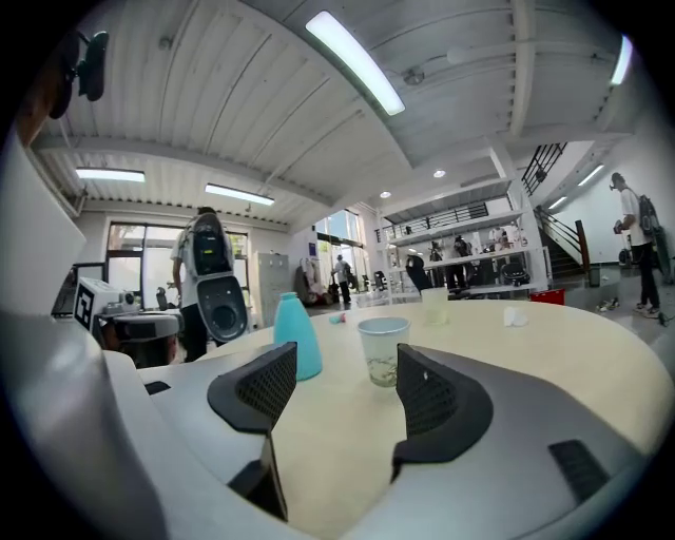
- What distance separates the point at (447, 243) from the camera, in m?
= 2.484
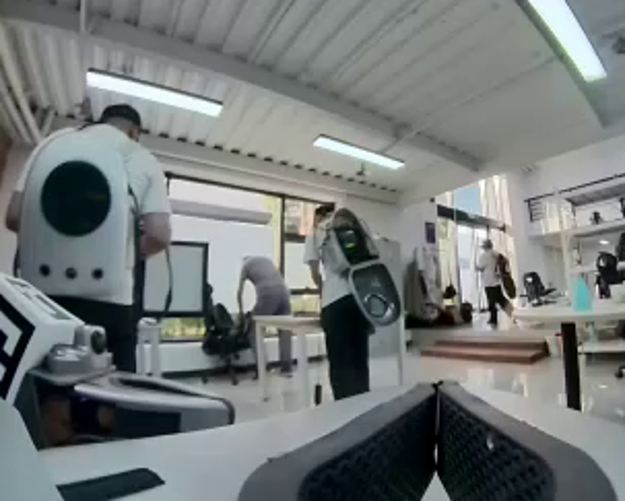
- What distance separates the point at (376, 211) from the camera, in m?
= 5.552
